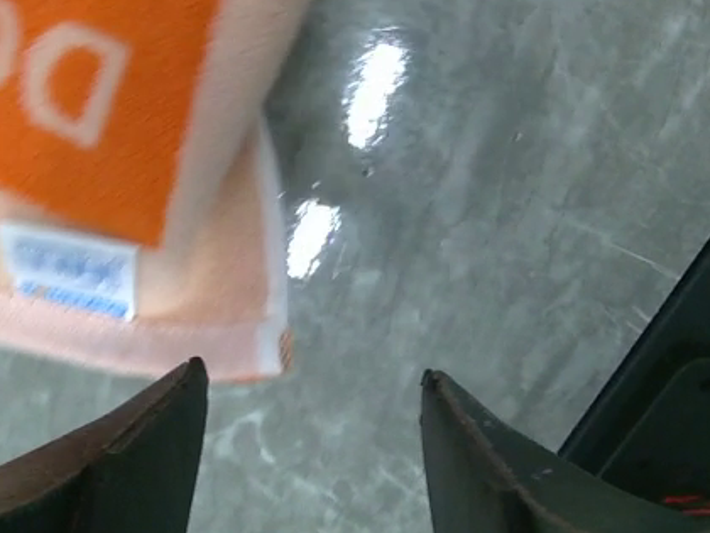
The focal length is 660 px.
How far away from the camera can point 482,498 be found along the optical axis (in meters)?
0.085

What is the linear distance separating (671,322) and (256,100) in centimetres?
16.3

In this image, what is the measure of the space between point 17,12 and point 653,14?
0.166m

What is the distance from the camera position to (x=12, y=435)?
215 mm

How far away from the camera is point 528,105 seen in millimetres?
193

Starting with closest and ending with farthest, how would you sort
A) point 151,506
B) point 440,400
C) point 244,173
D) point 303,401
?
point 151,506
point 440,400
point 244,173
point 303,401

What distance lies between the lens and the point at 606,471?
25.4 centimetres

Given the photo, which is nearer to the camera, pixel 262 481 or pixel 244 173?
pixel 244 173

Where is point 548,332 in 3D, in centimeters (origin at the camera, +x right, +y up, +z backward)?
(6.7, -2.3, -23.0)

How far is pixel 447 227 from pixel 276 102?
6.4 cm

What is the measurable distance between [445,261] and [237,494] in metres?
0.117

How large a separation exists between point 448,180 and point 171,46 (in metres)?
0.086

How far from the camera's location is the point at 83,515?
0.079m

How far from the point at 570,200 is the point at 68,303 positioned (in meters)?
0.155

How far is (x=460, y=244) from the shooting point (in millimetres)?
209

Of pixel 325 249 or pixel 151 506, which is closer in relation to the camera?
pixel 151 506

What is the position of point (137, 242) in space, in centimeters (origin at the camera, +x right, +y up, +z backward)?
(-6.0, 0.6, -18.2)

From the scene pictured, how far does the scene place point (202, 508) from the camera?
241 mm

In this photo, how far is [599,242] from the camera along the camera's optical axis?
21.7 cm

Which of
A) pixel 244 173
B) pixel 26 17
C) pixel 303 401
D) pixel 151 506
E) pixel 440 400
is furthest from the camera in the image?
pixel 303 401

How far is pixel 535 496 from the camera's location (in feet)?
0.257

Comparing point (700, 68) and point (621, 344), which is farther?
point (621, 344)

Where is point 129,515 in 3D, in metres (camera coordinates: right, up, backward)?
(-0.033, -0.037, -0.095)
